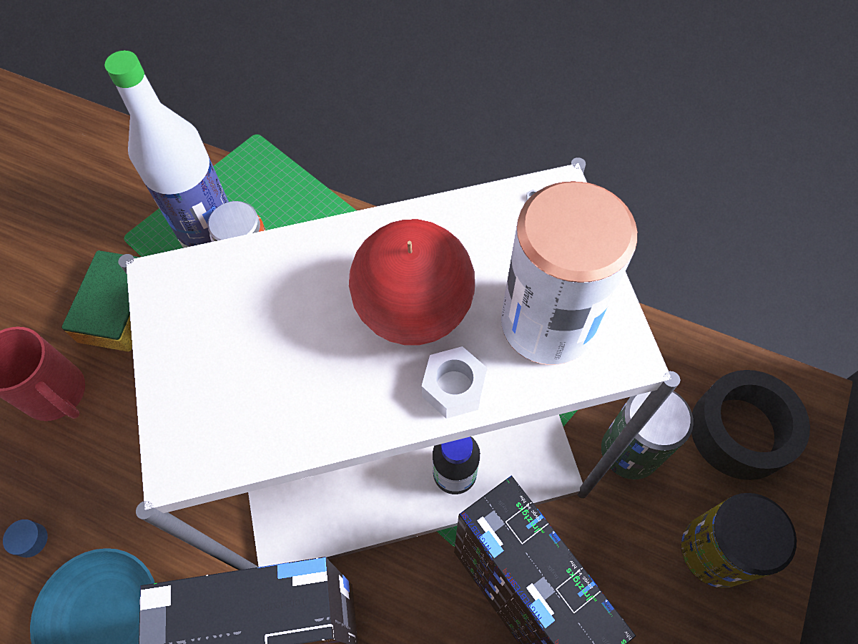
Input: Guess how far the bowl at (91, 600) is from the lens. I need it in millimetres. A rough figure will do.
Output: Approximately 739 mm
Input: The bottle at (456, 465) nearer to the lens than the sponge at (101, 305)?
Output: Yes
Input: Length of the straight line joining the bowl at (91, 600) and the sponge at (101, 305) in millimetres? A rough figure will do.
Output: Approximately 327 mm
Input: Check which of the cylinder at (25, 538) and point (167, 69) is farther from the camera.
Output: Point (167, 69)
